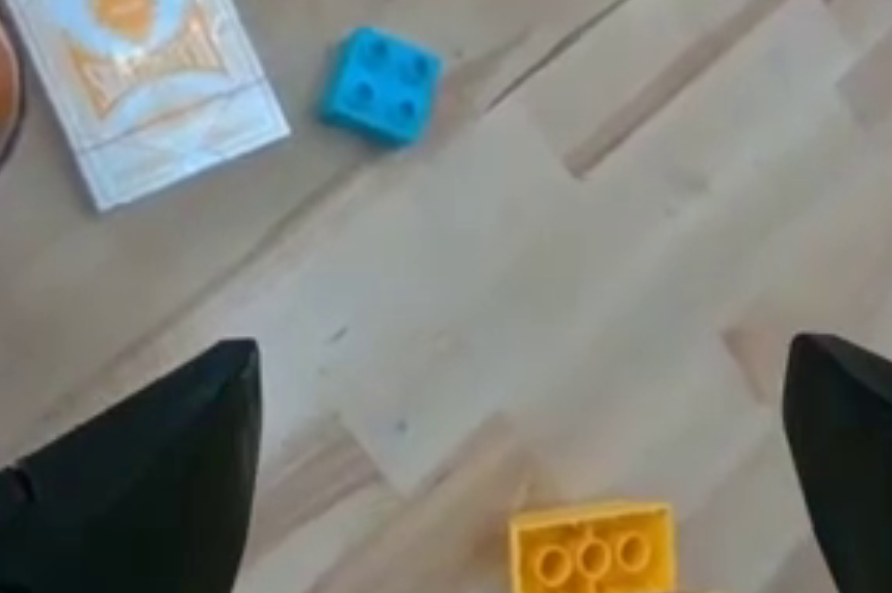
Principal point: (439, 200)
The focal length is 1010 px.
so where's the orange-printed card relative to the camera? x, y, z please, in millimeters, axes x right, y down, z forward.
(-91, -42, 319)
